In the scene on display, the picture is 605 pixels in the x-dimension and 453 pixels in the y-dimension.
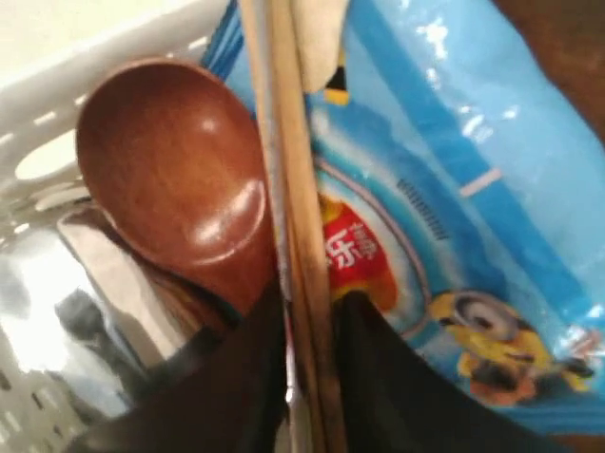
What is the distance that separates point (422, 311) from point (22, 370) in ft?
0.28

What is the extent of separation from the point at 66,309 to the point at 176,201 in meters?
0.03

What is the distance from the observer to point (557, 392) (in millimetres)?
98

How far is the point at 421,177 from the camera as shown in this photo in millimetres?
84

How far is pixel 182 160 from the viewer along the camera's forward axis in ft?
0.35

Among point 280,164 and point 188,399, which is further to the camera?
point 280,164

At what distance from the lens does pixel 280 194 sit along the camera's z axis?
0.327 ft

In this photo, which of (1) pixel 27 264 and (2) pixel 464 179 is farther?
(1) pixel 27 264

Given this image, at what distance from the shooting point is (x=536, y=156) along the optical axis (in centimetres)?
7.7

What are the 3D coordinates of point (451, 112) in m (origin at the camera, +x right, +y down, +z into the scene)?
(0.025, -0.019, 0.077)

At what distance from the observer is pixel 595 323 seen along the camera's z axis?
3.31 inches

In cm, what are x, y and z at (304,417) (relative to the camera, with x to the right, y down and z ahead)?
(0.1, 4.5, 11.3)

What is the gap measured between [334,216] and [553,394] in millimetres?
58

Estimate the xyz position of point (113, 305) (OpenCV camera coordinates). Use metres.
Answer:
(-0.042, 0.017, 0.105)

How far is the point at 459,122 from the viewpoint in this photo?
0.08 metres

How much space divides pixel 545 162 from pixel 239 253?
0.221 ft

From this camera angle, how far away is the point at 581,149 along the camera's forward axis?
0.256 feet

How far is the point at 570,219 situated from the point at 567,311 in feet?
0.06

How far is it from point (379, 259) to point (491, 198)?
0.03 meters

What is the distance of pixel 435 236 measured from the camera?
0.289ft

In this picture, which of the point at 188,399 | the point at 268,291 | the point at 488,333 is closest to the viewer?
the point at 188,399

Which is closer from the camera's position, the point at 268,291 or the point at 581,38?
the point at 581,38

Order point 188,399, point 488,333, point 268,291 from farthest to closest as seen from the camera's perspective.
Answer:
point 268,291 > point 488,333 > point 188,399
